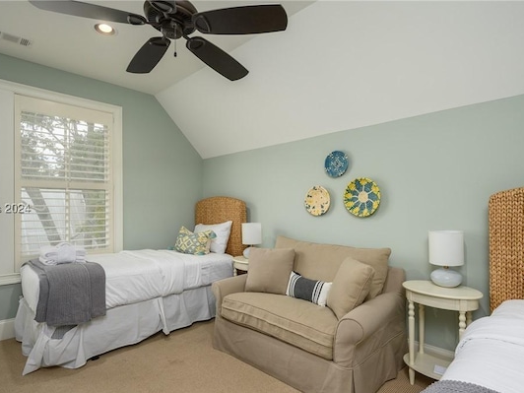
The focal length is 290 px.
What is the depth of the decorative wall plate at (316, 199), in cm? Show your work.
Endpoints: (317, 185), (317, 216)
Actual size ≈ 34.1 cm
Size in pixels = 216 - 185 = 31 px
Depth = focal length · actual size / size in pixels = 290 · 34.1 / 31 = 319.0 cm
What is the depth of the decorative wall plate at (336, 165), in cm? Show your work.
Endpoints: (336, 150), (336, 178)
Actual size ≈ 28.8 cm
Size in pixels = 178 - 150 = 28 px
Depth = focal length · actual size / size in pixels = 290 · 28.8 / 28 = 298.3 cm
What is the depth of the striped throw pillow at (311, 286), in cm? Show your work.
Endpoints: (288, 283), (327, 294)
Actual size ≈ 35.6 cm
Size in pixels = √((327 - 288)² + (294 - 283)²) = 41 px
Depth = focal length · actual size / size in pixels = 290 · 35.6 / 41 = 251.8 cm
